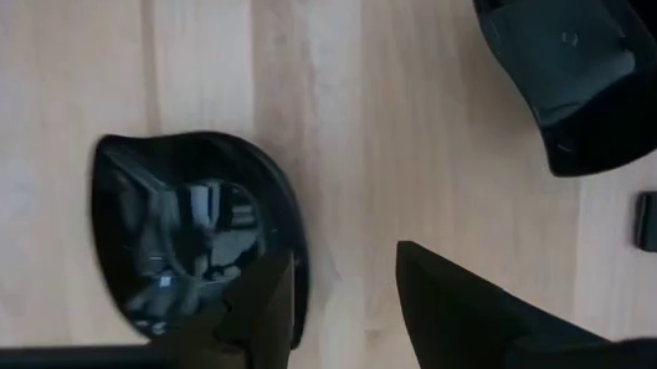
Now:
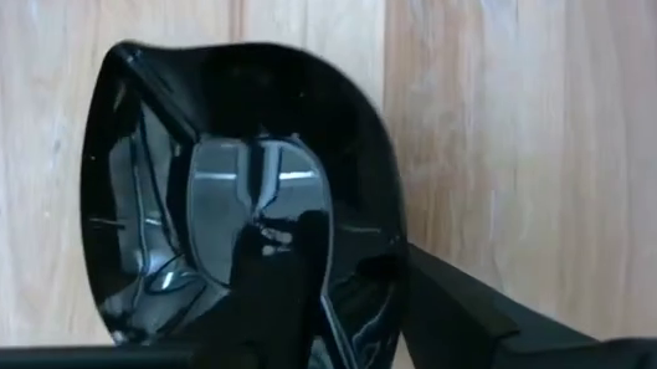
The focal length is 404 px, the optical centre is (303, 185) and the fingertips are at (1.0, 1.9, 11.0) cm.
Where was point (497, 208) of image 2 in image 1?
[326, 188]
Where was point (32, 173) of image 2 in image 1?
[0, 205]
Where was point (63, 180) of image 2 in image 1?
[28, 211]
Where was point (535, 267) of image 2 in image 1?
[349, 224]
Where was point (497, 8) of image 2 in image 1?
[323, 93]
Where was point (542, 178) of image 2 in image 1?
[351, 180]
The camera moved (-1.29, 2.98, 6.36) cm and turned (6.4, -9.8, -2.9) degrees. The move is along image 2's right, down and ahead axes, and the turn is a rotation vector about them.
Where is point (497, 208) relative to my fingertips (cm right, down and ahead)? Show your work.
Match in image 1: (326, 188)
Lens distortion: small
Corrected for the turn = (326, 188) rotated by (-6.4, 9.8, 2.9) degrees = (396, 237)
Shift in x = 396 - 497 = -101 px
Pixels from centre = 396 - 303 = 93 px
Depth = (focal length * move right - pixels from centre * move ahead) / shift = (404 * (-1.29) - 93 * 6.36) / (-101) = (-521.16 - 591.48) / (-101) = -1112.64 / (-101) = 11.0 cm
Right of the camera = (x - centre x) * depth / focal length = (497 - 303) * 11.0 / 404 = 5.3 cm
Down from the camera = (y - centre y) * depth / focal length = (208 - 185) * 11.0 / 404 = 0.6 cm
From the fingertips = (right, down, depth) - fingertips = (5.3, 0.6, 11.0) - (1.0, 1.9, 11.0) = (4.3, -1.3, 0.0) cm
Between the fingers? maybe
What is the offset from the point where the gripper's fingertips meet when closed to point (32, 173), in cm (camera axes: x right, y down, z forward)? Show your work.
Match in image 1: (0, 205)
Lens distortion: small
Corrected for the turn = (0, 205) rotated by (-6.4, 9.8, 2.9) degrees = (93, 234)
Shift in x = 93 - 32 = 61 px
Pixels from centre = 93 - 303 = -210 px
Depth = (focal length * move right - pixels from centre * move ahead) / shift = (404 * (-1.29) - (-210) * 6.36) / 61 = (-521.16 - (-1335.6)) / 61 = 814.44 / 61 = 13.4 cm
Right of the camera = (x - centre x) * depth / focal length = (32 - 303) * 13.4 / 404 = -9.0 cm
Down from the camera = (y - centre y) * depth / focal length = (173 - 185) * 13.4 / 404 = -0.4 cm
From the fingertips = (right, down, depth) - fingertips = (-9.0, -0.4, 13.4) - (1.0, 1.9, 11.0) = (-10.0, -2.3, 2.4) cm
Between the fingers? no
